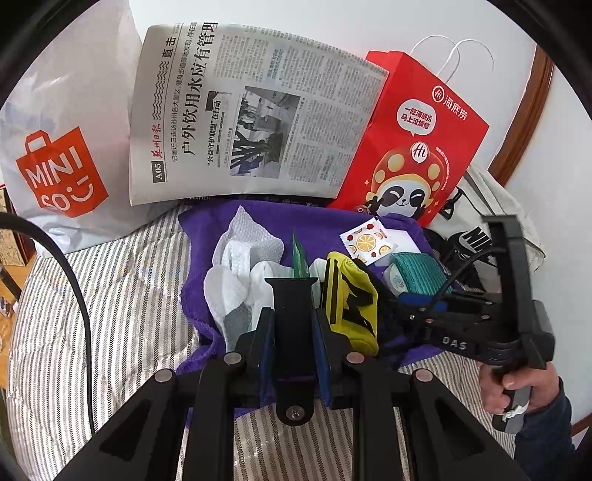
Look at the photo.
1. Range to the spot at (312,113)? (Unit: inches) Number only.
8.5
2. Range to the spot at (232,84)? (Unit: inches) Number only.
6.8
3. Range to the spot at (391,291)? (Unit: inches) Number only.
10.8
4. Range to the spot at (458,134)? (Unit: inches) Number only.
9.9
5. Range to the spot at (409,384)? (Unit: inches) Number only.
2.5
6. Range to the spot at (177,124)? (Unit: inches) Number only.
6.7
